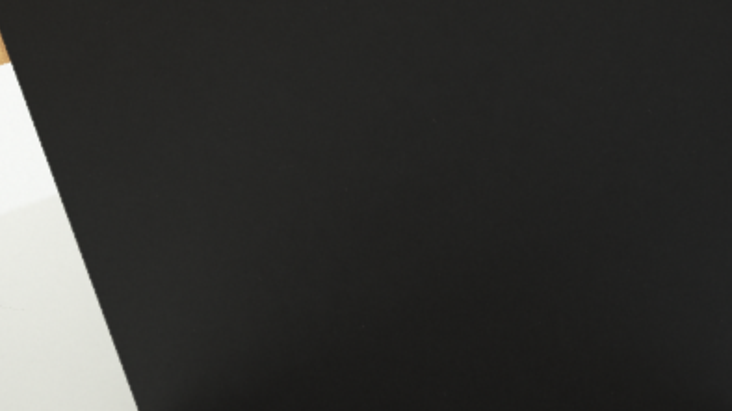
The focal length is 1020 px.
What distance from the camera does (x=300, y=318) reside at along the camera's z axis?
1.356 feet

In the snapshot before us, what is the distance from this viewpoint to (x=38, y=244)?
58.7 cm

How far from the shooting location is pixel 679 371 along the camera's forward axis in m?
0.42

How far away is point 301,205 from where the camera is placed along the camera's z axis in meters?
0.38

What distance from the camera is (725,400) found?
16.96 inches

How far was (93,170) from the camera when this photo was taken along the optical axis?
0.37m

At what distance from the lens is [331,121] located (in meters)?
0.35

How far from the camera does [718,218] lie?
1.214ft
